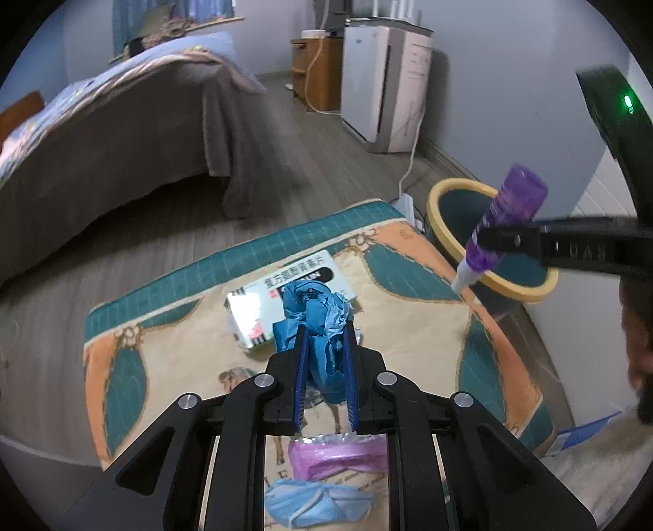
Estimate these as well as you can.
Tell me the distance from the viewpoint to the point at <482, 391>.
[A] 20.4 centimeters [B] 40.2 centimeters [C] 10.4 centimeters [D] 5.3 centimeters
[A] 20.4 centimeters
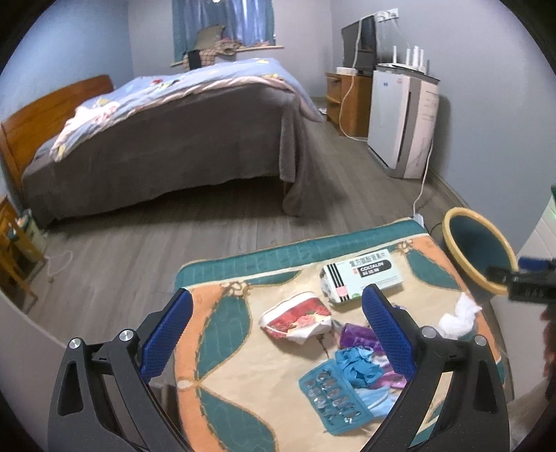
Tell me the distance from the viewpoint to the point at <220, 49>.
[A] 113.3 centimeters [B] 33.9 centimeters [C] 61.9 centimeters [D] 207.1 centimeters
[D] 207.1 centimeters
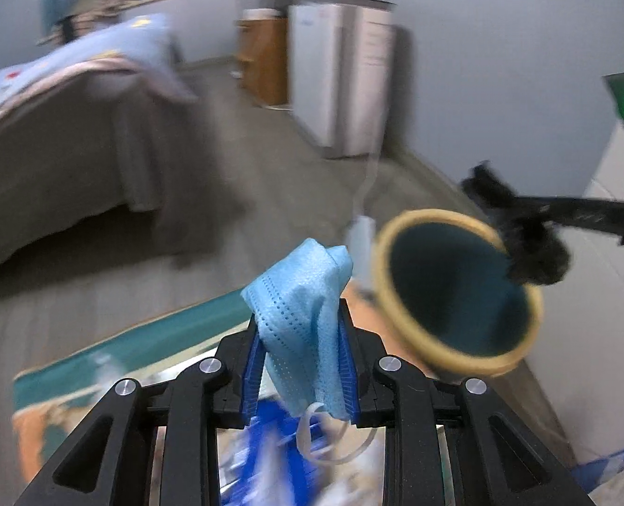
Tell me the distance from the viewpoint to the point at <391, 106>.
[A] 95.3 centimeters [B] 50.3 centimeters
[A] 95.3 centimeters
